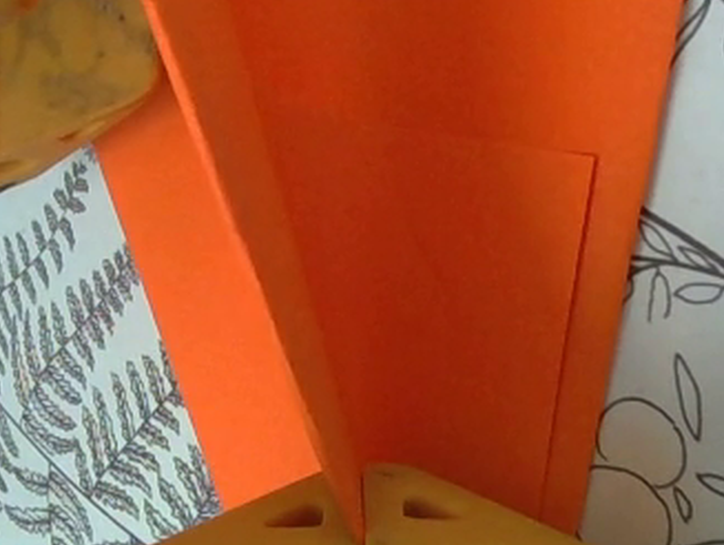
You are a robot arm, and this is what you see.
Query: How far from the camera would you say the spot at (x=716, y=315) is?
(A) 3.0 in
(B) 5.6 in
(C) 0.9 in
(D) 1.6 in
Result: (A)
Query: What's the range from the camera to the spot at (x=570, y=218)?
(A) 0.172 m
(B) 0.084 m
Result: (B)
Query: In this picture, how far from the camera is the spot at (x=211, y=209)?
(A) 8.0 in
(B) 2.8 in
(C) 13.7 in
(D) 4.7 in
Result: (D)
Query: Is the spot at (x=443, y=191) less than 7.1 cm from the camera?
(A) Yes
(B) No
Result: (B)
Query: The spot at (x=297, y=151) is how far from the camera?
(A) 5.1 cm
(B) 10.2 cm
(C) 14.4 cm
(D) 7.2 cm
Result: (B)
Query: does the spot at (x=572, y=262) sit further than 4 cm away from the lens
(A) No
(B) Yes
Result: (B)
